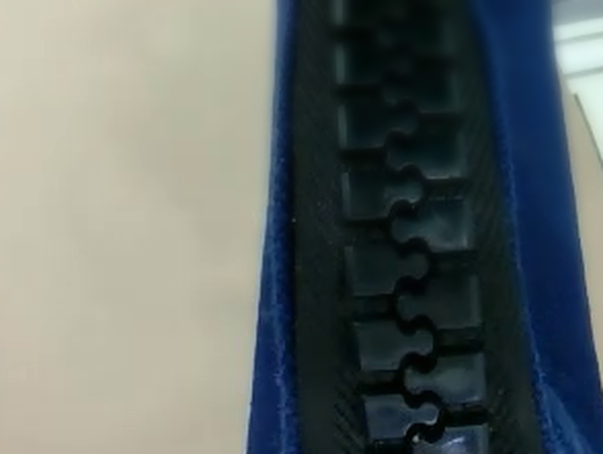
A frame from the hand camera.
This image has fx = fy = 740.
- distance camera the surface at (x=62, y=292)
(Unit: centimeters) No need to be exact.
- In camera coordinates, the surface at (x=62, y=292) has a depth of 37 centimetres.
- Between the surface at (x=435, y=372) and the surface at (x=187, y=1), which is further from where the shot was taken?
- Of the pair the surface at (x=187, y=1) and the surface at (x=435, y=372), the one farther out is the surface at (x=187, y=1).
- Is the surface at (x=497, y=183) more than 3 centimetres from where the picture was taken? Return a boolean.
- true
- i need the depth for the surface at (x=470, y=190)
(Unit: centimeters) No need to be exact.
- In camera coordinates, the surface at (x=470, y=190) has a depth of 7 centimetres.
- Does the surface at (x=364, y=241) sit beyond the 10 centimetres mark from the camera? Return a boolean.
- false
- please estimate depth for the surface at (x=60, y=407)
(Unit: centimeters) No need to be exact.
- The depth at the surface at (x=60, y=407) is 35 centimetres.
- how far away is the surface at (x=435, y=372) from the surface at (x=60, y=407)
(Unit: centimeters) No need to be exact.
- The vector from the surface at (x=60, y=407) to the surface at (x=435, y=372) has a length of 32 centimetres.
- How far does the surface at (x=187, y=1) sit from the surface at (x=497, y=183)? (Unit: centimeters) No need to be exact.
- The estimated distance from the surface at (x=187, y=1) to the surface at (x=497, y=183) is 38 centimetres.
